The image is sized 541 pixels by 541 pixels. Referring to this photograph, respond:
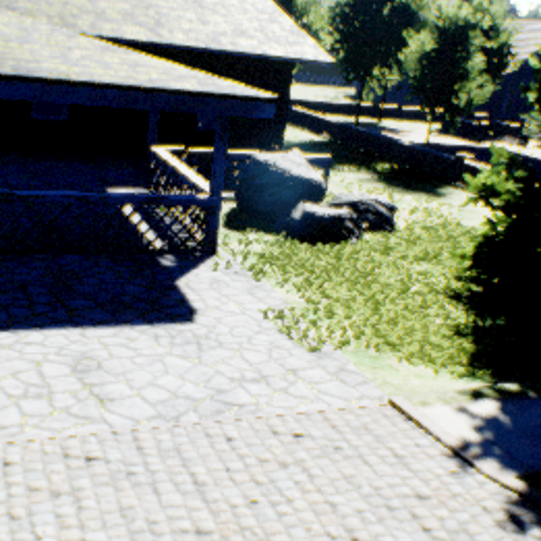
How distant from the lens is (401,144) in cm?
2619

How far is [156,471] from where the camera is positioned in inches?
235

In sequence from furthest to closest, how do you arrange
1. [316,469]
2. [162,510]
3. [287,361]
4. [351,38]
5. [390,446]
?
1. [351,38]
2. [287,361]
3. [390,446]
4. [316,469]
5. [162,510]

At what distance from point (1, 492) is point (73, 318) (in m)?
3.73

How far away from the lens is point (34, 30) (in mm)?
11881

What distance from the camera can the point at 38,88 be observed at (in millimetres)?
9662

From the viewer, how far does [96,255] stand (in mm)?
11432

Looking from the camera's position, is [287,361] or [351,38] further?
[351,38]

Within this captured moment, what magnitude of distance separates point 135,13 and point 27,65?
10.9 metres

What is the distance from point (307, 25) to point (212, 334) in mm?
31549

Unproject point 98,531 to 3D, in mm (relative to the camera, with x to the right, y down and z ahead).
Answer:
(-1359, 2055, 5108)

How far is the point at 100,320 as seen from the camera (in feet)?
29.4

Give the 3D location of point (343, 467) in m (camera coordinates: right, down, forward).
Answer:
(0.69, 1.91, 6.43)

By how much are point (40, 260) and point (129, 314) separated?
255cm

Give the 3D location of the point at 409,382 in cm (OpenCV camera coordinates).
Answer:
(174, 142, 846)

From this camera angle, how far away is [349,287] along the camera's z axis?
11.5 m

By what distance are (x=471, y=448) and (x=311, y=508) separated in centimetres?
214

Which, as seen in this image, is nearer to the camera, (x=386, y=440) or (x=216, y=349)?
(x=386, y=440)

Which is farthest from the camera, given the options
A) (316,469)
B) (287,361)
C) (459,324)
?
(459,324)

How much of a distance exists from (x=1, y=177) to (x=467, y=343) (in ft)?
38.7

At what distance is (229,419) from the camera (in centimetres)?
701

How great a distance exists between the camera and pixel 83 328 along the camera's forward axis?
8647 millimetres
